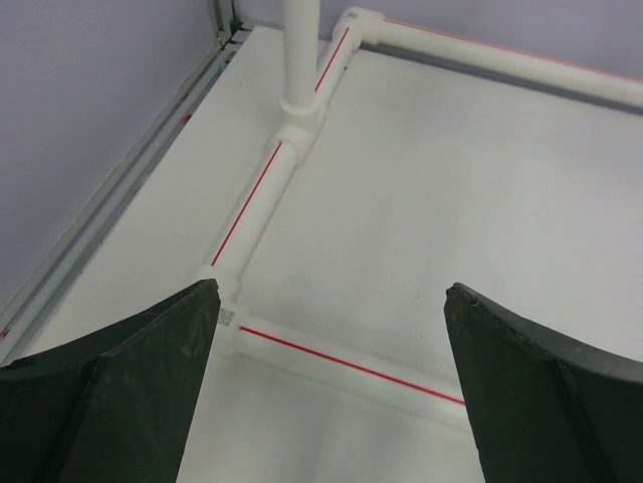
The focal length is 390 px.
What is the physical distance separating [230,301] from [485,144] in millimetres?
289

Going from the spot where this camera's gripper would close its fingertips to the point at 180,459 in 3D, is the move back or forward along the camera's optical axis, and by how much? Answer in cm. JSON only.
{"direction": "back", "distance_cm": 3.3}

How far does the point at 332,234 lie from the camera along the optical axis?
32.2 centimetres

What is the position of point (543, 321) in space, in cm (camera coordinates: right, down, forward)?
(16.2, 5.9, 29.2)

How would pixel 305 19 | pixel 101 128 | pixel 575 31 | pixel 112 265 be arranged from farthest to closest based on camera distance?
pixel 575 31 → pixel 101 128 → pixel 112 265 → pixel 305 19

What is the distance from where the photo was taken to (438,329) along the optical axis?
0.934 ft

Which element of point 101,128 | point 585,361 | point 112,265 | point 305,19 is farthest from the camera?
point 101,128

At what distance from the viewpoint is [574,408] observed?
0.069 meters

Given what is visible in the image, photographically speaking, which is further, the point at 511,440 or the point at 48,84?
the point at 48,84

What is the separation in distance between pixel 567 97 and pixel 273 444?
1.523ft

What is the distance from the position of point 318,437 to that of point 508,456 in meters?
0.172

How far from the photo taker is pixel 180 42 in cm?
44.6

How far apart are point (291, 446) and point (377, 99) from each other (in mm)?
335

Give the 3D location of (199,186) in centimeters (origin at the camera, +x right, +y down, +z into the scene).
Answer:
(-11.1, -4.8, 34.1)

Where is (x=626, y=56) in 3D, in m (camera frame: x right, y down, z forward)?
(0.326, -0.201, 0.422)

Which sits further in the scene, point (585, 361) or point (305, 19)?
point (305, 19)

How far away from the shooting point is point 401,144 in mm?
380

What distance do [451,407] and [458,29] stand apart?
416 millimetres

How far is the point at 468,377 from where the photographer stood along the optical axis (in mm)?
122

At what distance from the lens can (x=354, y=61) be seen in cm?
44.5

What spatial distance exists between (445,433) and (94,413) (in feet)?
0.754

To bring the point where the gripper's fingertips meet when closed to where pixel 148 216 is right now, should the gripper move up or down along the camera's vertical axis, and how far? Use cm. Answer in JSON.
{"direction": "up", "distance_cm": 4.0}

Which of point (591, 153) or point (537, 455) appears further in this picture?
point (591, 153)

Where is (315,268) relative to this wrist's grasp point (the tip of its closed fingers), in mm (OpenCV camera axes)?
(-9, 1, 157)

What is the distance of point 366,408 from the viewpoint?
25.4 cm

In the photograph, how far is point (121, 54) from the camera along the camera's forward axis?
0.366 metres

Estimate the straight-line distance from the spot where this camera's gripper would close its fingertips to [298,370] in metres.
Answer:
0.123
